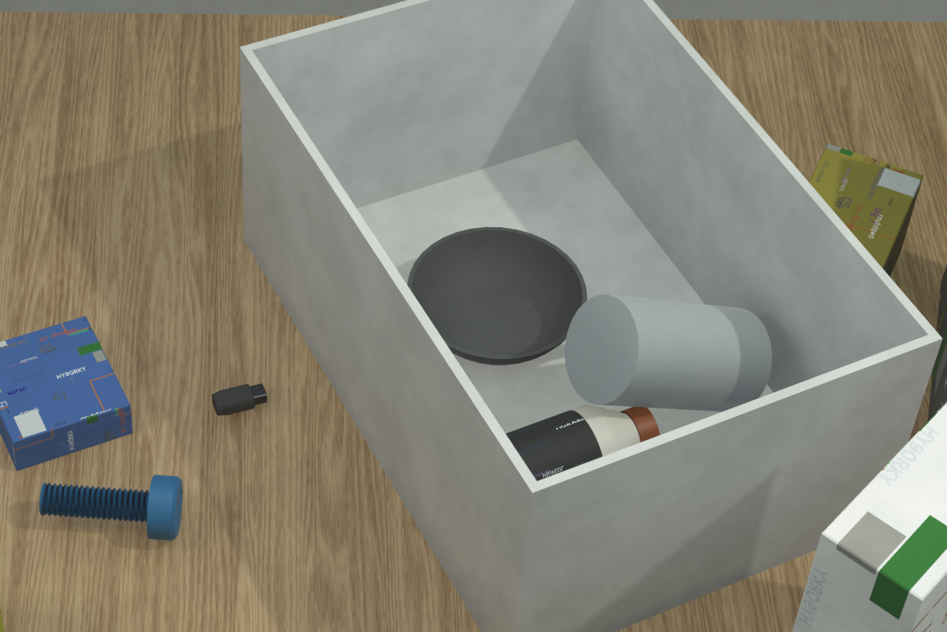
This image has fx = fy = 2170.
Which one is farther, camera-wise: the box at (x=58, y=394) or the spot at pixel (x=263, y=28)?
the spot at pixel (x=263, y=28)

How much is the distance from the spot at pixel (x=938, y=451) to the mug at (x=666, y=354)?
approx. 1.0 ft

How far is the bowl at (x=498, y=294) from where the picture was taken?
approx. 4.7 ft

Distance of the plug at (x=238, y=399) relative to the box at (x=58, y=394)?
approx. 0.4 ft

From this vantage point, how far off is the mug at (x=666, y=354)?
approx. 4.2 ft

Is it more than 2 ft from the camera to the plug at (x=238, y=399)? Answer yes or no.
yes

Which is closest to the camera between the spot at pixel (x=914, y=195) and the spot at pixel (x=489, y=540)?
the spot at pixel (x=489, y=540)

